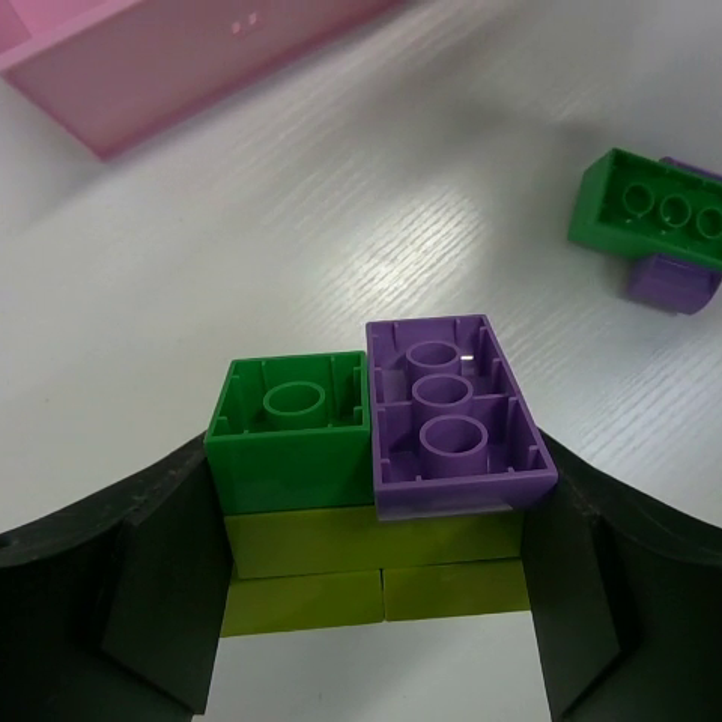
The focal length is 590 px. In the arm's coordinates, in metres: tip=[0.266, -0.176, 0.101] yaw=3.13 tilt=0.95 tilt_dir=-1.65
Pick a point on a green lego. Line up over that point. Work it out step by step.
Green lego: pixel (643, 206)
Going straight down, the gripper lands at: (379, 434)
Gap right in the image: about 0.107 m
Gap up in the image: about 0.084 m
Image right, in the arm's axes = (cos(yaw), sin(yaw)) = (cos(3.13), sin(3.13)) = (-1.000, 0.012)
Image up, in the arm's axes = (-sin(yaw), cos(yaw)) = (-0.012, -1.000)
Move = gap right * image right + gap up * image up = 0.107 * (-1.000, 0.012) + 0.084 * (-0.012, -1.000) = (-0.108, -0.083) m
Goal = tip + move = (0.266, -0.176) + (-0.108, -0.083) = (0.158, -0.259) m
Length of the move = sqrt((-0.108)^2 + (-0.083)^2) = 0.136 m
Already lined up (within 0.02 m)? 0.136 >= 0.02, so no
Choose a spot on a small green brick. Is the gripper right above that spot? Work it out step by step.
Small green brick: pixel (318, 540)
Going straight down, the gripper lands at: (379, 434)
Gap right in the image: about -0.014 m
Gap up in the image: about -0.022 m
Image right, in the arm's axes = (cos(yaw), sin(yaw)) = (cos(3.13), sin(3.13)) = (-1.000, 0.012)
Image up, in the arm's axes = (-sin(yaw), cos(yaw)) = (-0.012, -1.000)
Move = gap right * image right + gap up * image up = -0.014 * (-1.000, 0.012) + (-0.022) * (-0.012, -1.000) = (0.014, 0.022) m
Goal = tip + move = (0.266, -0.176) + (0.014, 0.022) = (0.280, -0.154) m
Length of the move = sqrt(0.014^2 + 0.022^2) = 0.026 m
Lined up (within 0.02 m)? 0.026 >= 0.02, so no
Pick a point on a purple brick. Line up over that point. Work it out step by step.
Purple brick: pixel (458, 447)
Going straight down, the gripper lands at: (379, 434)
Gap right in the image: about 0.015 m
Gap up in the image: about -0.002 m
Image right, in the arm's axes = (cos(yaw), sin(yaw)) = (cos(3.13), sin(3.13)) = (-1.000, 0.012)
Image up, in the arm's axes = (-sin(yaw), cos(yaw)) = (-0.012, -1.000)
Move = gap right * image right + gap up * image up = 0.015 * (-1.000, 0.012) + (-0.002) * (-0.012, -1.000) = (-0.015, 0.002) m
Goal = tip + move = (0.266, -0.176) + (-0.015, 0.002) = (0.251, -0.174) m
Length of the move = sqrt((-0.015)^2 + 0.002^2) = 0.015 m
Already lined up (within 0.02 m)? 0.015 < 0.02, so yes
